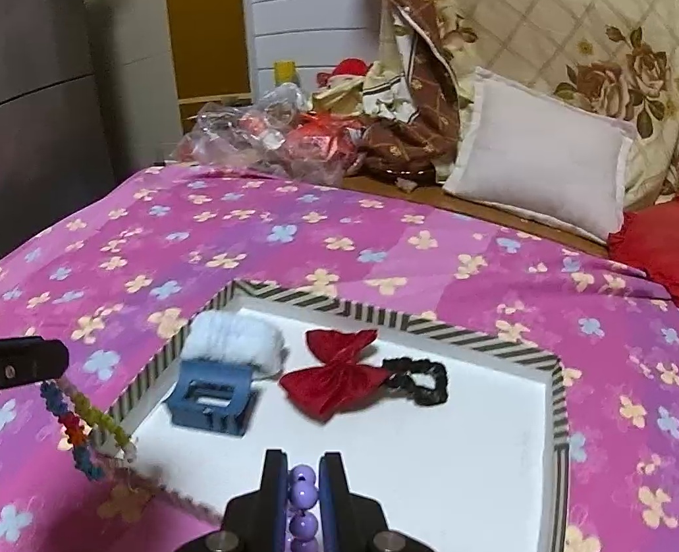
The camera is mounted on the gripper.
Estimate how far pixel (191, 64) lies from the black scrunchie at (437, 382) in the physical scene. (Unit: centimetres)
140.2 centimetres
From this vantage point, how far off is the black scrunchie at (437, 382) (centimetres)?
32.6 centimetres
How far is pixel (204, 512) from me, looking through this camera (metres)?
0.202 metres
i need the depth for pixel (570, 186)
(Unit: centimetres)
74.8 centimetres
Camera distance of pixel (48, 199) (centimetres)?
111.2 centimetres
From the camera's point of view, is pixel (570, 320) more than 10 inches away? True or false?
true
